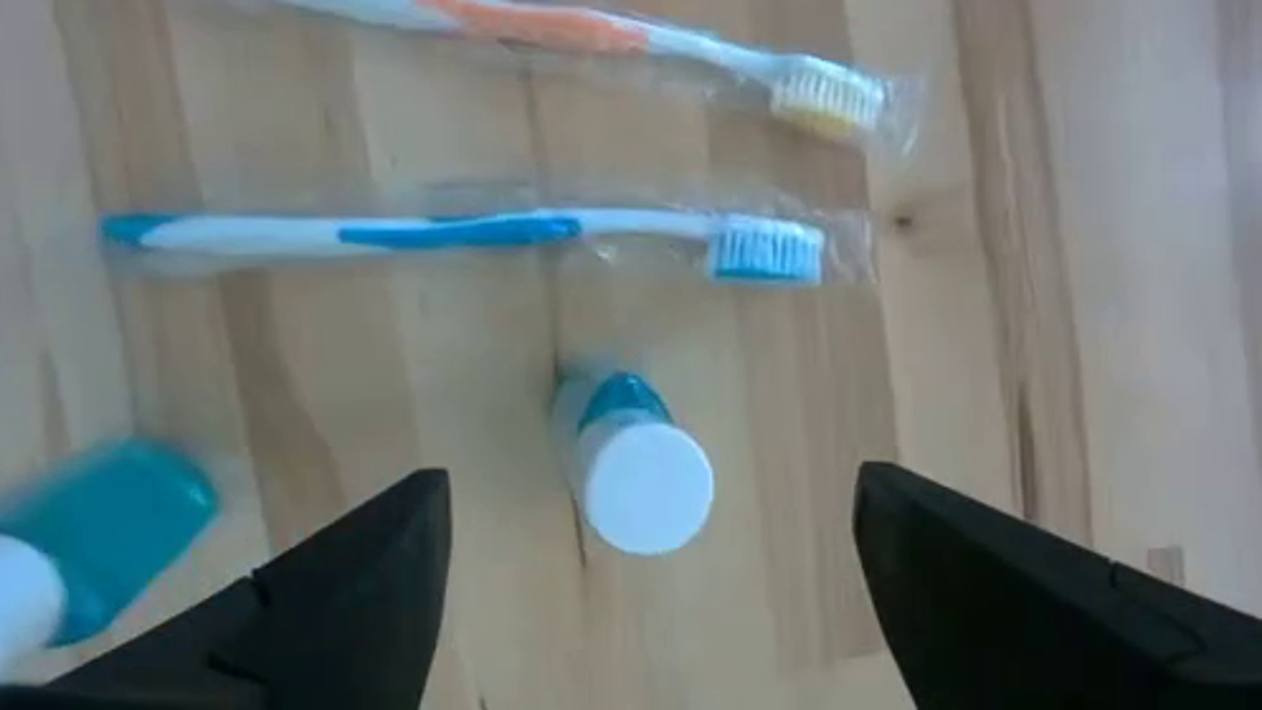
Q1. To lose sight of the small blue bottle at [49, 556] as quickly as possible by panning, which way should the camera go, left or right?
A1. Right

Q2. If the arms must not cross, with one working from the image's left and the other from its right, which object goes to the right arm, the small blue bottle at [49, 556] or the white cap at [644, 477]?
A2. The white cap

